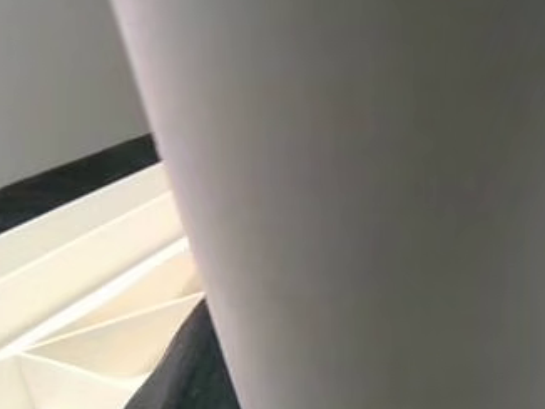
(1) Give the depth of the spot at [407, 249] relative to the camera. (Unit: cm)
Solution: 5.0
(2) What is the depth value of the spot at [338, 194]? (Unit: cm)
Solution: 4.9
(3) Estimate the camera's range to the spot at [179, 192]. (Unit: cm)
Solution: 5.9
